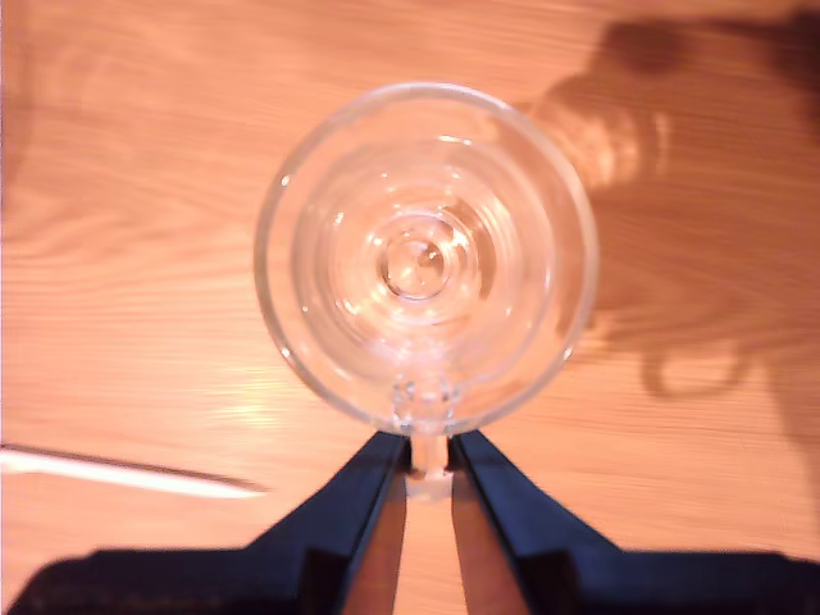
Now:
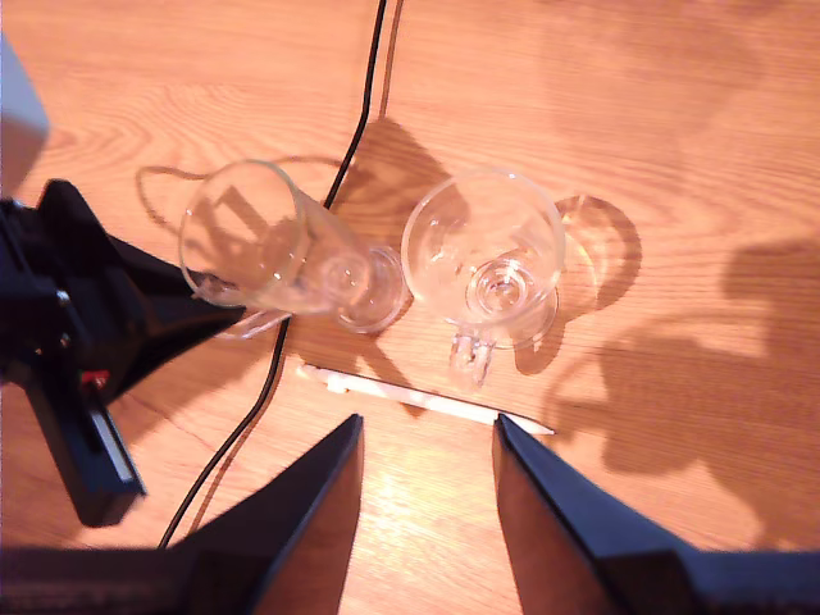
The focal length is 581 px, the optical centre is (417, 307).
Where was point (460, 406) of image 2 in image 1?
[162, 477]
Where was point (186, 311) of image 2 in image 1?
out of view
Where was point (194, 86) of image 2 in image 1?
out of view
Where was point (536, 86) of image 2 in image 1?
[212, 89]
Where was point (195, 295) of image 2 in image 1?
out of view
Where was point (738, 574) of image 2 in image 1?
on the gripper
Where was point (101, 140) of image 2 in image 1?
out of view
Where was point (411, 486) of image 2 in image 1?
hidden
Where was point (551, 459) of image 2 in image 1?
on the gripper
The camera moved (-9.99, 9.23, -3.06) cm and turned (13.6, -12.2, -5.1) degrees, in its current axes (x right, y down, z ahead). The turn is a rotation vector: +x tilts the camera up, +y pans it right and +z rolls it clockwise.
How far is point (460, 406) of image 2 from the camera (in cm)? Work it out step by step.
Same point in image 1: (162, 477)
Lens distortion: small
Without the rotation = (162, 477) rotated by (-13.6, 12.2, 5.1) degrees = (262, 602)
Disparity in x = 262 − 460 = -198 px
Pixels from centre = 262 − 417 = -155 px
Depth = (focal length × move right − pixels from centre × move ahead) / disparity = (581 × (-9.99) − (-155) × (-3.06)) / (-198) = (-5804.19 − 474.3) / (-198) = -6278.49 / (-198) = 31.7 cm
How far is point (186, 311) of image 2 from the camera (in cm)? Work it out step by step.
Same point in image 1: out of view, so can't triangulate
Depth ≈ 23.8 cm
